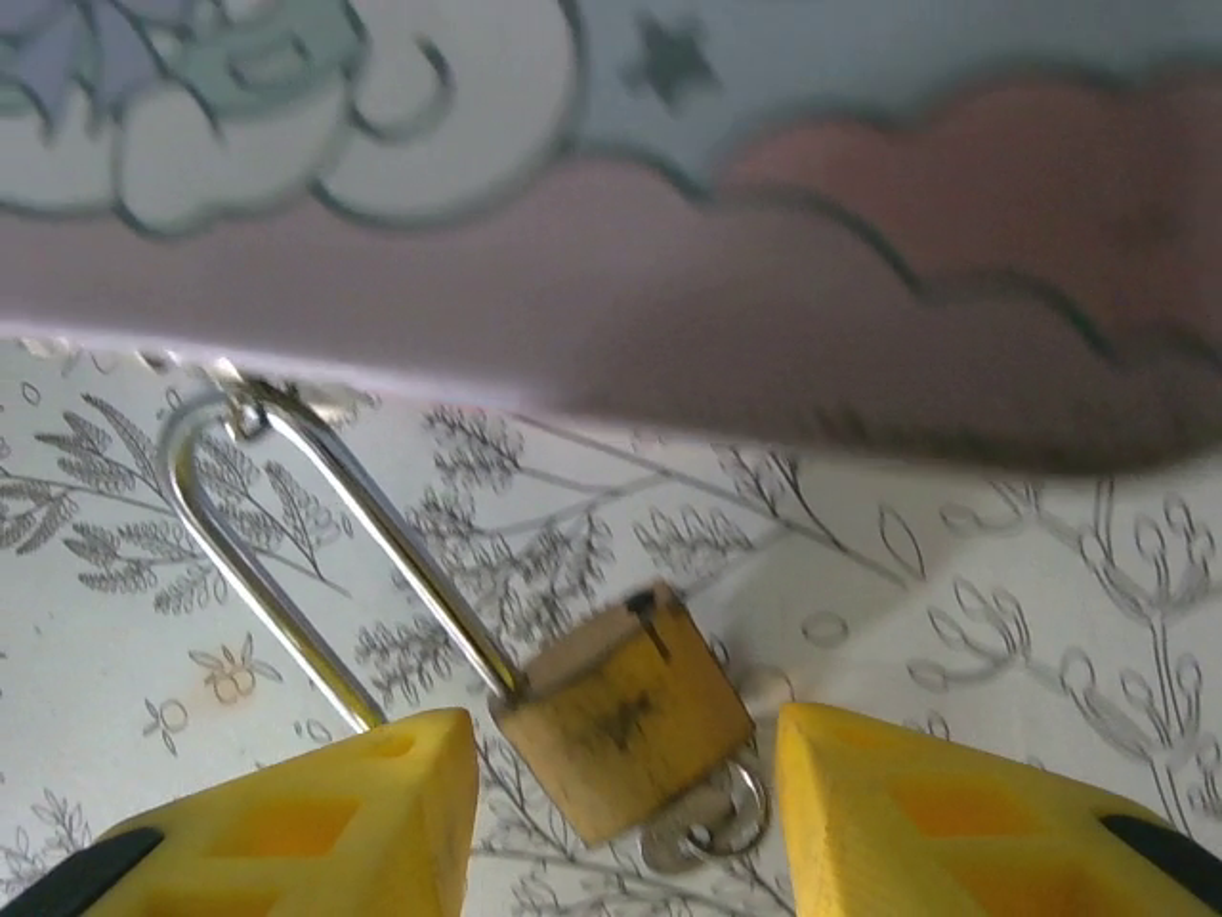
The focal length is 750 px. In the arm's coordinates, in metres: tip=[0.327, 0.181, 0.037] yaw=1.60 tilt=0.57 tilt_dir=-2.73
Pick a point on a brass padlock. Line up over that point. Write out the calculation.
Brass padlock: at (621, 717)
Going straight down, the gripper lands at: (638, 725)
Offset right in the image ~ -0.002 m
Offset up in the image ~ 0.001 m
Image right, in the arm's axes = (cos(yaw), sin(yaw)) = (cos(1.60), sin(1.60)) = (-0.029, 1.000)
Image up, in the arm's axes = (-sin(yaw), cos(yaw)) = (-1.000, -0.029)
Move = offset right * image right + offset up * image up = -0.002 * (-0.029, 1.000) + 0.001 * (-1.000, -0.029) = (-0.001, -0.002) m
Goal = tip + move = (0.327, 0.181) + (-0.001, -0.002) = (0.326, 0.179) m
Distance to move = sqrt((-0.001)**2 + (-0.002)**2) = 0.002 m
Already lined up (within 0.02 m)? 0.002 < 0.02, so yes
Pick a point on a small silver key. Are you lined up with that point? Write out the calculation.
Small silver key: at (711, 822)
Going straight down, the gripper lands at: (638, 725)
Offset right in the image ~ 0.007 m
Offset up in the image ~ -0.019 m
Image right, in the arm's axes = (cos(yaw), sin(yaw)) = (cos(1.60), sin(1.60)) = (-0.029, 1.000)
Image up, in the arm's axes = (-sin(yaw), cos(yaw)) = (-1.000, -0.029)
Move = offset right * image right + offset up * image up = 0.007 * (-0.029, 1.000) + (-0.019) * (-1.000, -0.029) = (0.019, 0.008) m
Goal = tip + move = (0.327, 0.181) + (0.019, 0.008) = (0.346, 0.189) m
Distance to move = sqrt(0.019**2 + 0.008**2) = 0.021 m
Lined up (within 0.02 m)? 0.021 >= 0.02, so no
